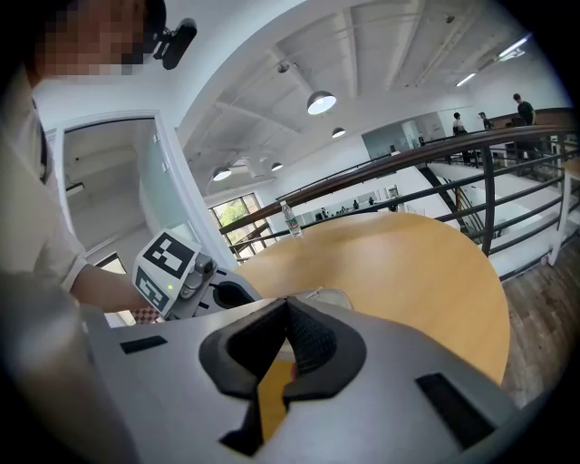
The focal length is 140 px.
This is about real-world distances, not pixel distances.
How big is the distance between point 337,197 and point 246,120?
4.381 metres

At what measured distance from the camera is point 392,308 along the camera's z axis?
0.206m

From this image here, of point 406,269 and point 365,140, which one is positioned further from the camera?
point 365,140

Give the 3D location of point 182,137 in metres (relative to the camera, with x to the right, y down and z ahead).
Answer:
(-1.227, -1.032, 1.158)

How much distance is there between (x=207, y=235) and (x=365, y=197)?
599.4 centimetres

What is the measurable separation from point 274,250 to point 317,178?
565.0cm

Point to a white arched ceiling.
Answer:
(399,54)

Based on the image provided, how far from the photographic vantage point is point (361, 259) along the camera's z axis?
38.5 cm

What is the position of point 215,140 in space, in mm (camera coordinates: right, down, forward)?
(-2143, -2511, 3258)

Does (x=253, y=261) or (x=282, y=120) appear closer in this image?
(x=253, y=261)

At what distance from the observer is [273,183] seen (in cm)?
634.7

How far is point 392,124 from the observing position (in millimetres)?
3955

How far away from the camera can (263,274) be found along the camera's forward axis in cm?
57.4

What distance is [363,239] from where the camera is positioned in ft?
1.553

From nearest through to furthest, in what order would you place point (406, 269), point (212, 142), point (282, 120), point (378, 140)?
point (406, 269) → point (212, 142) → point (282, 120) → point (378, 140)

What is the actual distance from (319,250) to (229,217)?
17.581 ft

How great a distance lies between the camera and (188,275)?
0.154 meters

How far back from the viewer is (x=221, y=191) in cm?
435.6
